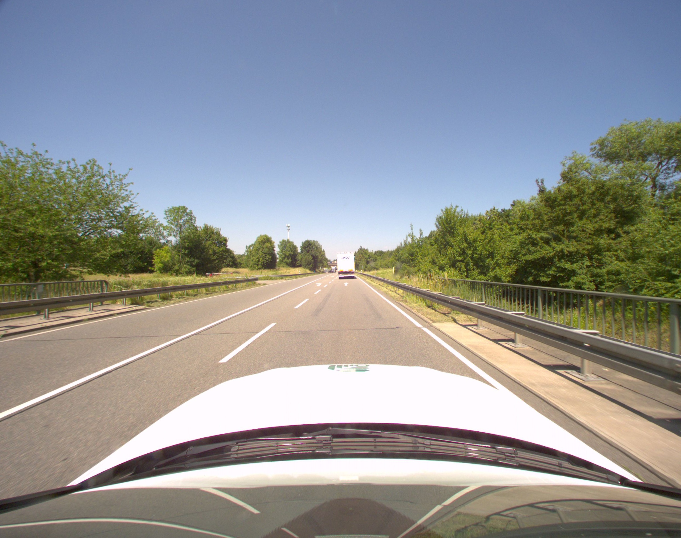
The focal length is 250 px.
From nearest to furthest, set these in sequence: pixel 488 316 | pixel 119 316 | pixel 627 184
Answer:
pixel 488 316 < pixel 119 316 < pixel 627 184

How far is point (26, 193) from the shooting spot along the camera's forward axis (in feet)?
38.3

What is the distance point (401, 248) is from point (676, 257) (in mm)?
28526

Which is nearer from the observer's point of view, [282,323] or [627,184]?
[282,323]

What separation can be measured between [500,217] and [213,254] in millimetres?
49149

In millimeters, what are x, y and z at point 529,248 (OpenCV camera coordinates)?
(12039, -1203, 16671)

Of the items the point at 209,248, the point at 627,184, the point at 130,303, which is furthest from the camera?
the point at 209,248

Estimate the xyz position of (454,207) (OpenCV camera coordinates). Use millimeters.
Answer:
(7318, -3943, 16990)

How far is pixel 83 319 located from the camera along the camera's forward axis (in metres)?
7.96

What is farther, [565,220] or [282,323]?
[565,220]

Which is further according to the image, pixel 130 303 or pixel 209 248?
pixel 209 248

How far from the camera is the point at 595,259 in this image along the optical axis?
15.5 meters

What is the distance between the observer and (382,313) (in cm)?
853

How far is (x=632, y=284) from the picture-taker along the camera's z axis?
39.8 ft

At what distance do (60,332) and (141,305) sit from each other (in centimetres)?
456

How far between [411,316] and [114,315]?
10213mm

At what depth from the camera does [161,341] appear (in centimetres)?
548

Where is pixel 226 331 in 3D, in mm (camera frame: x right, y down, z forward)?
(-2975, 1596, 6399)

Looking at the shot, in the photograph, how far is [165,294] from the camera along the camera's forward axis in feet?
42.2

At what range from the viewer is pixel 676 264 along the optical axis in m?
11.0

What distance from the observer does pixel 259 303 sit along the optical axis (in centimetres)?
1189

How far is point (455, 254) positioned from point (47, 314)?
59.3ft

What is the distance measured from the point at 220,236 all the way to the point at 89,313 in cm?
4297
